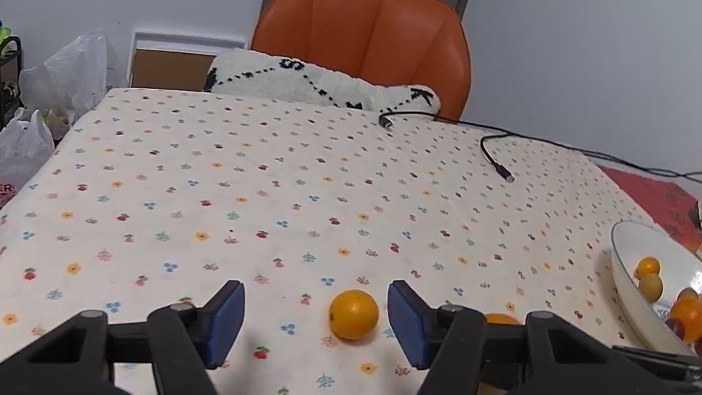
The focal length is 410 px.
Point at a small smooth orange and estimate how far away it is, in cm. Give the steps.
Pixel: (354, 312)
Edges: (353, 289), (353, 340)
Apparent size = 340 − 289 = 51 px
Physical size ≈ 2.5 cm
Distance = focal length × physical size ÷ apparent size = 410 × 2.5 ÷ 51 = 20.1 cm
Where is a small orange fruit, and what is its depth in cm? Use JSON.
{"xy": [648, 265], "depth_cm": 28.7}
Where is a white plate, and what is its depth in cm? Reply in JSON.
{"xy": [632, 240], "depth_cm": 31.2}
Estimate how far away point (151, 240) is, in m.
0.22
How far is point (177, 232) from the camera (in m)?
0.24
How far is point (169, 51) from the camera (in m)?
1.39
